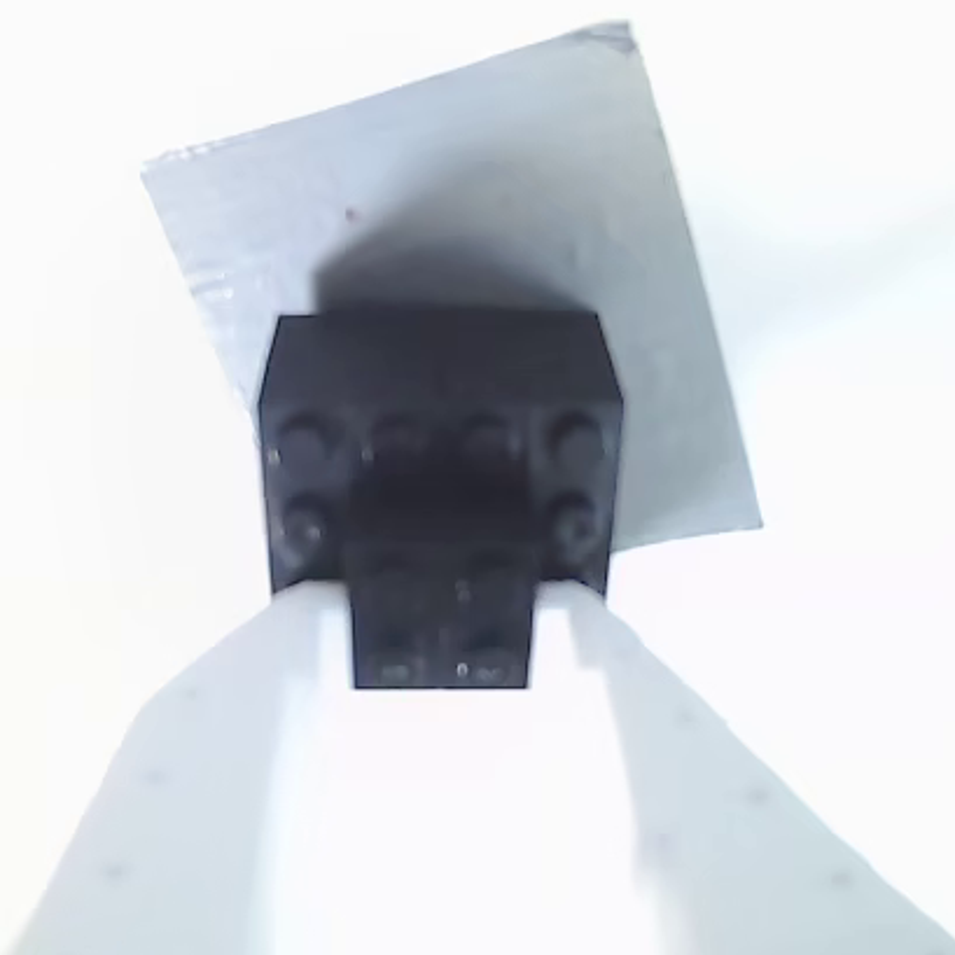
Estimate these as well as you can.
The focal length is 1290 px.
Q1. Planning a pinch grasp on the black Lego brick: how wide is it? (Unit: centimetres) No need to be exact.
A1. 3

